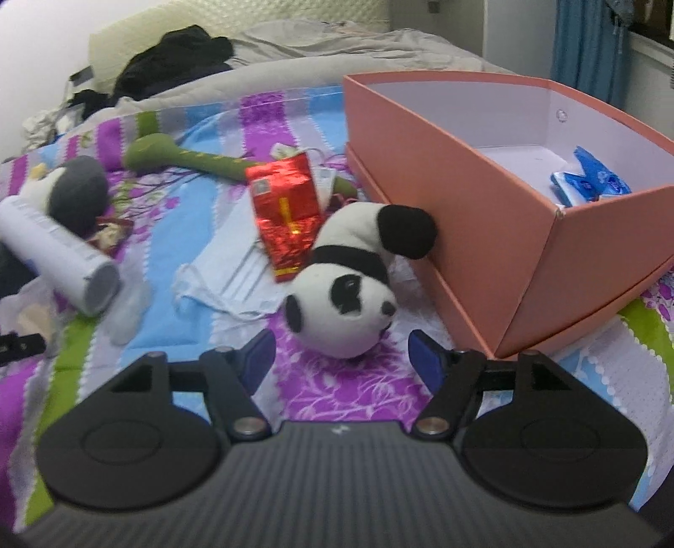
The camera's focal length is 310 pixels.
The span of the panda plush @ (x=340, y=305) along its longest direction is 94 mm.
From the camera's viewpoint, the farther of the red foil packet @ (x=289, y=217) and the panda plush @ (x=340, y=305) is the red foil packet.
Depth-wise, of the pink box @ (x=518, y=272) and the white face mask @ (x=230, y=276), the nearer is the pink box.
